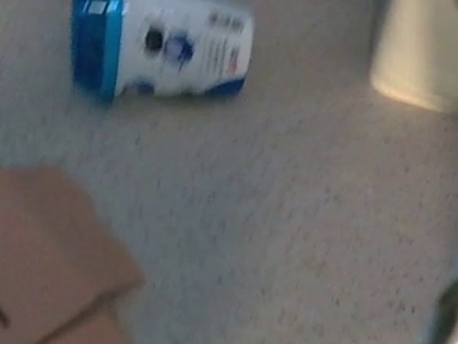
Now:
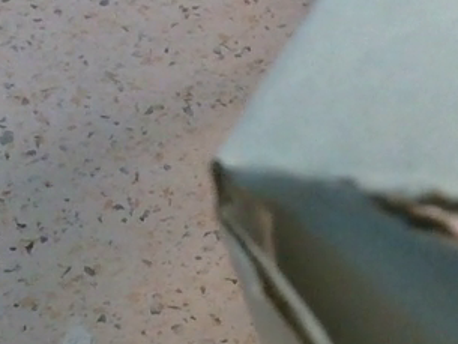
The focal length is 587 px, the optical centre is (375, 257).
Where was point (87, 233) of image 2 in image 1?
out of view
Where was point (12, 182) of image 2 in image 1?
out of view
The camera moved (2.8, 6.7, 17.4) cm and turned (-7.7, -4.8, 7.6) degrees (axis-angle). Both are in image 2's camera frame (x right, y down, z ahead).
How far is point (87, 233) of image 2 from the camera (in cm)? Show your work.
Same point in image 1: out of view, so can't triangulate
Depth ≈ 16.7 cm
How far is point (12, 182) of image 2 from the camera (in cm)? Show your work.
Same point in image 1: out of view, so can't triangulate
Depth ≈ 17.1 cm
